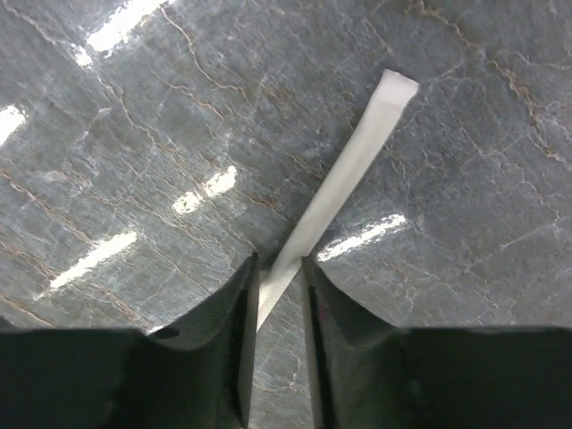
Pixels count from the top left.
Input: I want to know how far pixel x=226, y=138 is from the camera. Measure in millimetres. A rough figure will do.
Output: 126 millimeters
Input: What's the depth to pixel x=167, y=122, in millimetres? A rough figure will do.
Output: 124 millimeters
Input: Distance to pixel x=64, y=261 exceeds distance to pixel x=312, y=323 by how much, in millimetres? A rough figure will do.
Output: 60 millimeters
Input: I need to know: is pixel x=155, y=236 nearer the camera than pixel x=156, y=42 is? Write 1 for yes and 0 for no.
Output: 0
